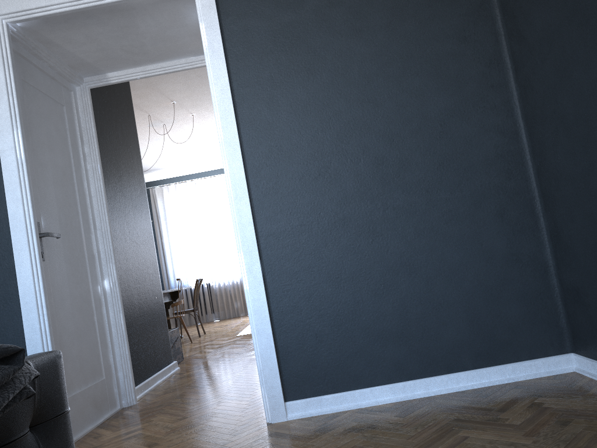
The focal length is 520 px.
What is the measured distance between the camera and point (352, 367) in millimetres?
2440

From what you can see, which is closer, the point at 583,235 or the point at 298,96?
the point at 583,235

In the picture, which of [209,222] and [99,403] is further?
[209,222]

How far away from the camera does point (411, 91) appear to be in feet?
8.26

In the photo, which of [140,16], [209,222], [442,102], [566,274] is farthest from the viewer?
[209,222]

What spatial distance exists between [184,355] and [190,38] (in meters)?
3.43

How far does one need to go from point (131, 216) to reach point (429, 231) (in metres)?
2.60

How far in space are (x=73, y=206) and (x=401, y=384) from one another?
2.23 meters

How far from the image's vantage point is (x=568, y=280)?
2.32 metres

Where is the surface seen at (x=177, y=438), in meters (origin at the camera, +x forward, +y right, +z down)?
(2.44, -0.57, 0.97)

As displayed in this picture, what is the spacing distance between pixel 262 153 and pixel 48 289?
136cm

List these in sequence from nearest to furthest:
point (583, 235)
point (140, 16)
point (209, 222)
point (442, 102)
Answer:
point (583, 235) → point (442, 102) → point (140, 16) → point (209, 222)

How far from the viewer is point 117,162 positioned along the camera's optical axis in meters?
4.06

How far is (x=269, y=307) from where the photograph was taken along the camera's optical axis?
247 centimetres

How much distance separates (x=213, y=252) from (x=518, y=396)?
8.30m

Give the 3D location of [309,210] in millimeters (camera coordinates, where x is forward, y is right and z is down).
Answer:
(2497, 55, -103)

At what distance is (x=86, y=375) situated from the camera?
9.86 feet

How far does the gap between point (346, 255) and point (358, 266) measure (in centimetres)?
8

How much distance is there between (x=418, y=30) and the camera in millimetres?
2537

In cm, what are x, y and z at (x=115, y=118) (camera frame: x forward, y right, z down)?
(420, -149, -92)

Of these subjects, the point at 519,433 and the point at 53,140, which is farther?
the point at 53,140

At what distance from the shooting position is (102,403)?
10.2 ft

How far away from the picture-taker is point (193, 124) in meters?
7.00
